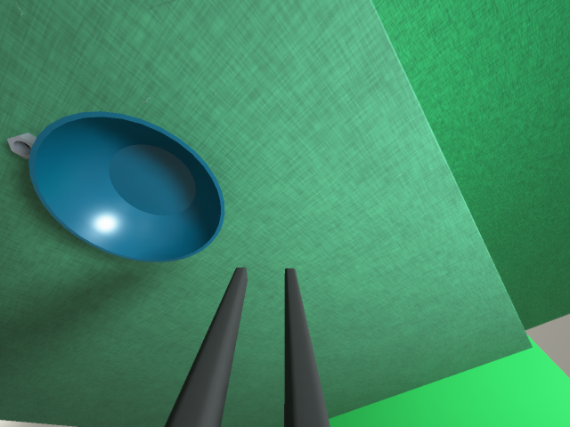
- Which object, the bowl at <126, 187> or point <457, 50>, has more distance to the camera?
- point <457, 50>
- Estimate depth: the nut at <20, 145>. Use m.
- 0.166 metres
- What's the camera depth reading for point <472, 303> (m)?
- 0.379 metres
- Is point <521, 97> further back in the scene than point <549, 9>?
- yes
